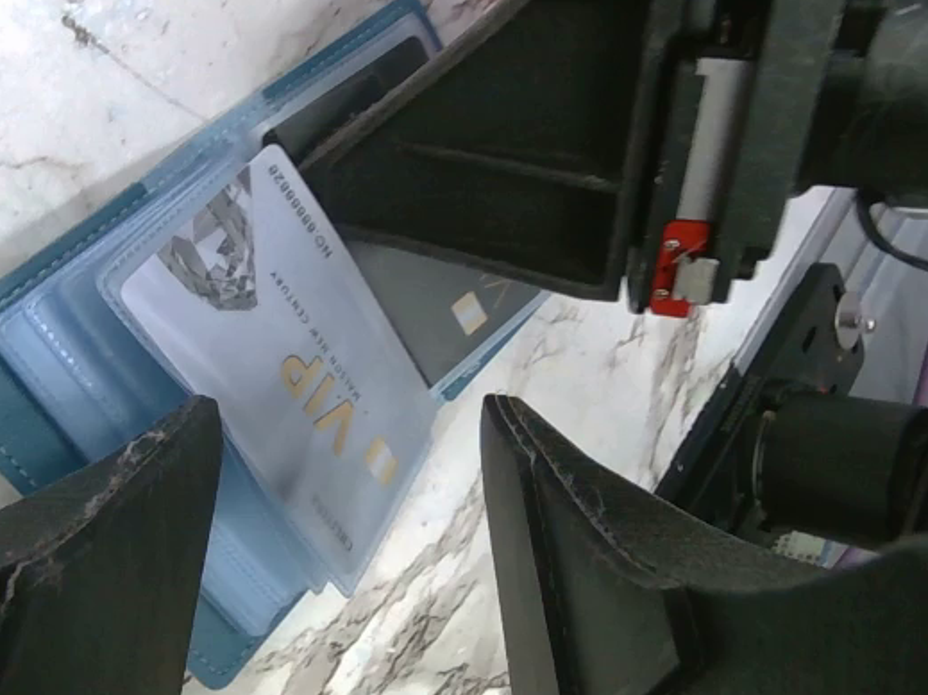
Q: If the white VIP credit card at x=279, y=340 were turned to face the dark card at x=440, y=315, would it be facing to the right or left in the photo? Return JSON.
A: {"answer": "right"}
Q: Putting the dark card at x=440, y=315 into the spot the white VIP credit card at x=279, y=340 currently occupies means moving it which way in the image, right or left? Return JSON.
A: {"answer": "left"}
